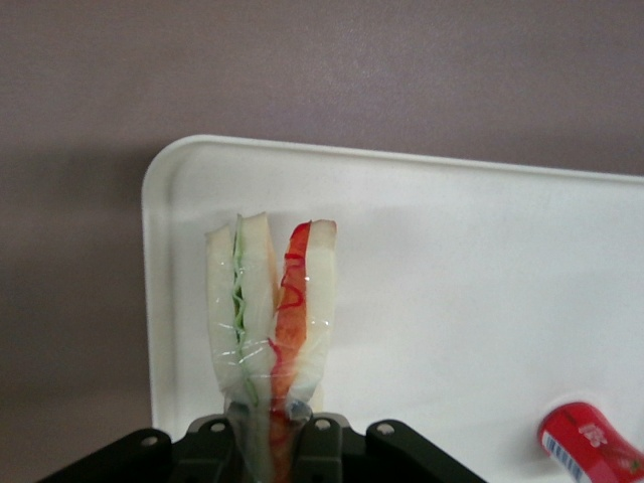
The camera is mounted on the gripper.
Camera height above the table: 8.8 inches
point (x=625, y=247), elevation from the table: 0.0 inches
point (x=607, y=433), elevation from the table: 1.2 inches
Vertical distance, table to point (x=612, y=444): 1.5 inches
